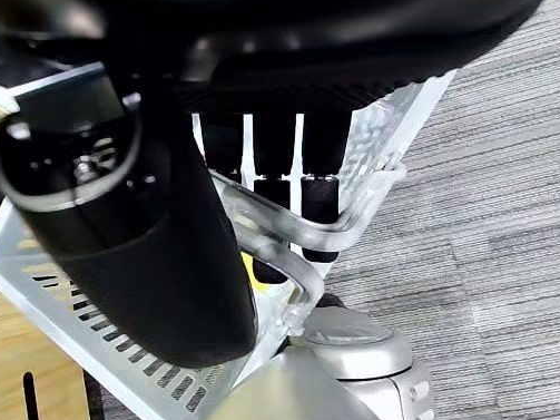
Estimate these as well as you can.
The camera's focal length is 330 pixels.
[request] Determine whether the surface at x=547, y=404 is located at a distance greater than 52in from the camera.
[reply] no
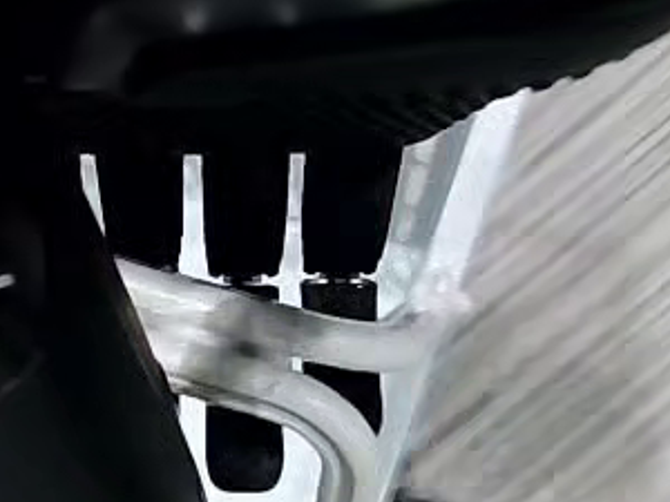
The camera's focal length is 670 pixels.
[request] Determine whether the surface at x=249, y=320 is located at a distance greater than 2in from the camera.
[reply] yes
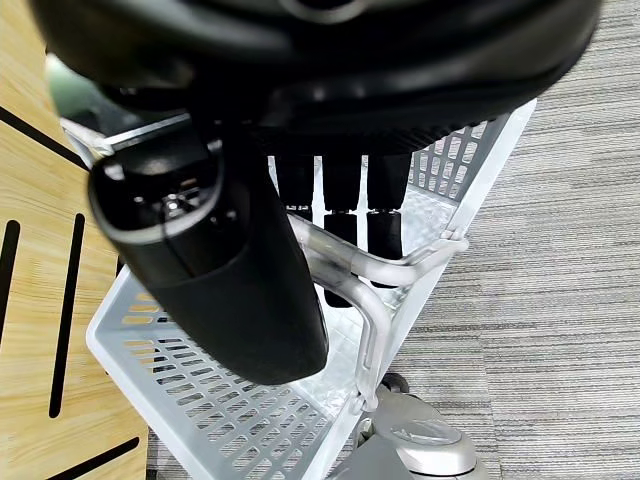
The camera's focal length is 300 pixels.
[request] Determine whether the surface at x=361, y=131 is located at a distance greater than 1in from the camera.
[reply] yes
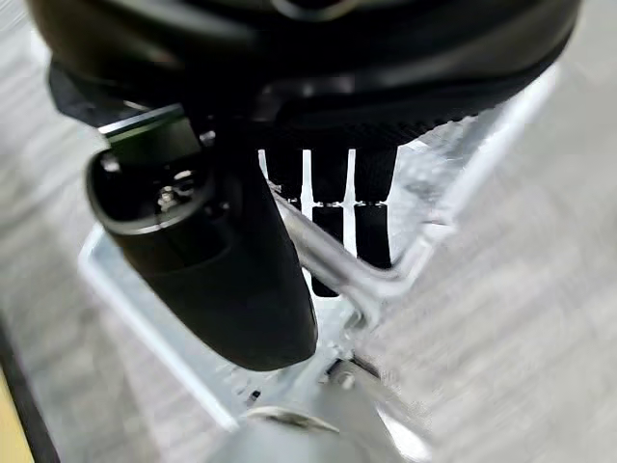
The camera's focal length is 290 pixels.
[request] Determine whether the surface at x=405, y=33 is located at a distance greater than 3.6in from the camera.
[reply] no
